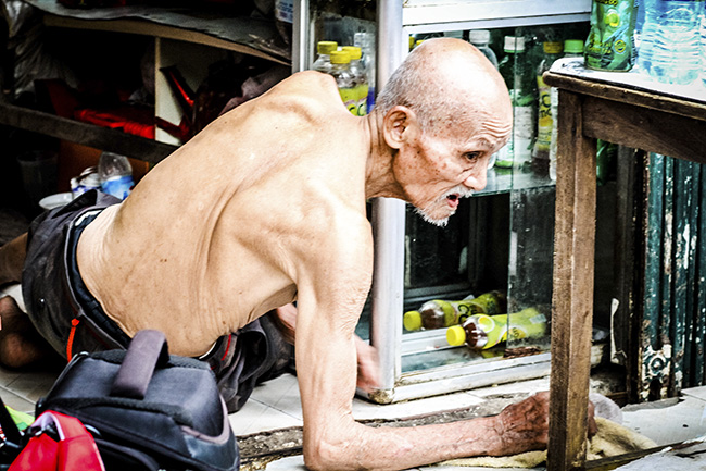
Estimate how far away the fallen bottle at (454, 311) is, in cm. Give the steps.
Endpoints: (403, 319), (505, 304)
Physical span ≈ 35.9 cm
Span in the image = sqrt((505 - 403)^2 + (319 - 304)^2) = 103 px
Focal length ≈ 1010 px
Depth = focal length * physical span / span in the image = 1010 * 35.9 / 103 = 352.0 cm
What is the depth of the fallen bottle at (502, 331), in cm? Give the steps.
Endpoints: (445, 335), (547, 322)
Physical span ≈ 34.8 cm
Span in the image = sqrt((547 - 445)^2 + (335 - 322)^2) = 103 px
Depth = focal length * physical span / span in the image = 1010 * 34.8 / 103 = 341.2 cm
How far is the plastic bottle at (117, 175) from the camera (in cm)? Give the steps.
Endpoints: (116, 154), (116, 198)
Physical span ≈ 18.6 cm
Span in the image = 198 - 154 = 44 px
Depth = focal length * physical span / span in the image = 1010 * 18.6 / 44 = 427.0 cm
